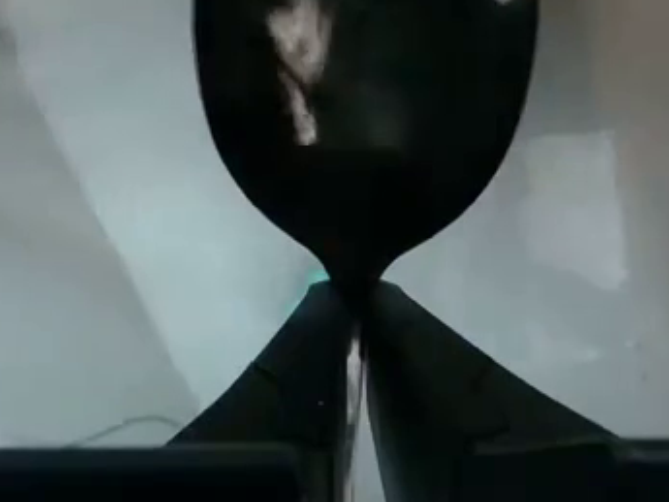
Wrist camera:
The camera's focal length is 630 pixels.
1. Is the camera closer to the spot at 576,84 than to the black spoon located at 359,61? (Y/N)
N
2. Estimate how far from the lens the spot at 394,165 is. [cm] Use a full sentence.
As far as I can tell, the spot at 394,165 is 9.2 cm from the camera.
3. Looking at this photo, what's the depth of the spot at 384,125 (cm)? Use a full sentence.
The spot at 384,125 lies at roughly 9.0 cm from the camera.
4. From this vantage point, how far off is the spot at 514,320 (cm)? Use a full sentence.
The distance between the camera and the spot at 514,320 comes out to 14.6 cm.
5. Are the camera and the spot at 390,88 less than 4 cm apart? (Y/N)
N
